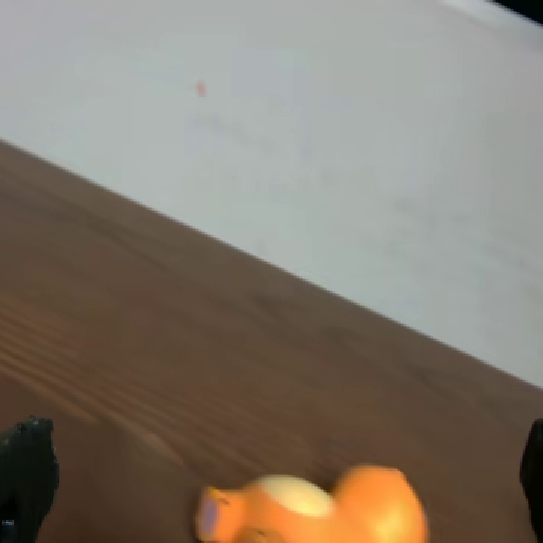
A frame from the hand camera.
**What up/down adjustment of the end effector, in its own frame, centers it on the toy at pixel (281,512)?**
14.0 centimetres down

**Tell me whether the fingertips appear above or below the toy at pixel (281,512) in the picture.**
Above

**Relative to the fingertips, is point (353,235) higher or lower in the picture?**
Higher

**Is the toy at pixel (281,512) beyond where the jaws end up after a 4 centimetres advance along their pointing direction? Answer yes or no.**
Yes

